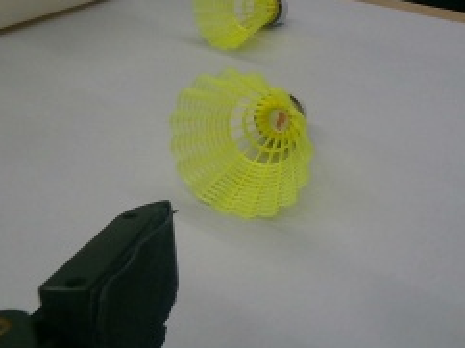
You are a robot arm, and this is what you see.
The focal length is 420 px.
> What width must the gripper clear to close on the yellow shuttlecock near (241, 141)? A rough figure will do. Write numbers in words.
six centimetres
> For this image, determine the depth of the yellow shuttlecock near (241, 141). A rough figure will do. Write numbers in words.
twenty-two centimetres
